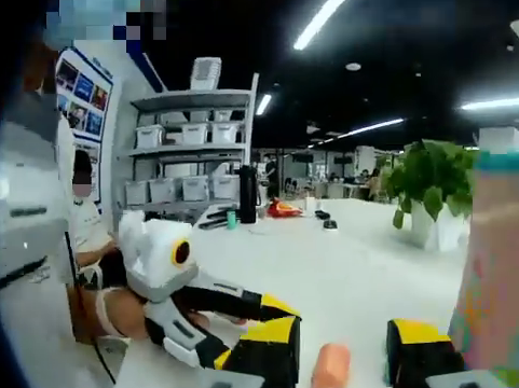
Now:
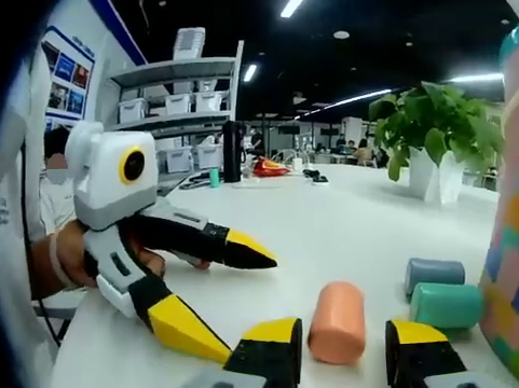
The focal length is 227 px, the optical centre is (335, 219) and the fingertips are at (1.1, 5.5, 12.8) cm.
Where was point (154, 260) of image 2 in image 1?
[200, 319]
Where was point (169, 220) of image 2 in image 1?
[212, 289]
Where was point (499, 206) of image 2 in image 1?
[460, 290]
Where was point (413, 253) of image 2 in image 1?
[402, 309]
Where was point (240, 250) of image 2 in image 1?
[273, 311]
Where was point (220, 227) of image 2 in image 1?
[255, 294]
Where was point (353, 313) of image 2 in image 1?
[342, 366]
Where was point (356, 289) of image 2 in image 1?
[347, 350]
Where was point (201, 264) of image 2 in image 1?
[239, 321]
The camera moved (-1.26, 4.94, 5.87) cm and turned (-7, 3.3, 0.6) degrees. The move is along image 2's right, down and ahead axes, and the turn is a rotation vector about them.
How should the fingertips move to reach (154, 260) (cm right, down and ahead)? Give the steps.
In image 1: (200, 319)
Lens distortion: too large to triangulate
Depth ≈ 13.4 cm
Right of the camera ≈ -14.2 cm
Down from the camera ≈ 3.2 cm
From the fingertips = (right, down, depth) - fingertips = (-14.2, 3.2, 13.4) - (1.1, 5.5, 12.8) = (-15.3, -2.3, 0.6) cm
Would the fingertips close on that exact spot? no
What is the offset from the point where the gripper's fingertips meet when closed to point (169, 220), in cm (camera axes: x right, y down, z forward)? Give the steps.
In image 1: (212, 289)
Lens distortion: too large to triangulate
Depth ≈ 14.1 cm
Right of the camera ≈ -12.8 cm
Down from the camera ≈ 0.1 cm
From the fingertips = (right, down, depth) - fingertips = (-12.8, 0.1, 14.1) - (1.1, 5.5, 12.8) = (-13.9, -5.4, 1.3) cm
Would the fingertips close on that exact spot? no
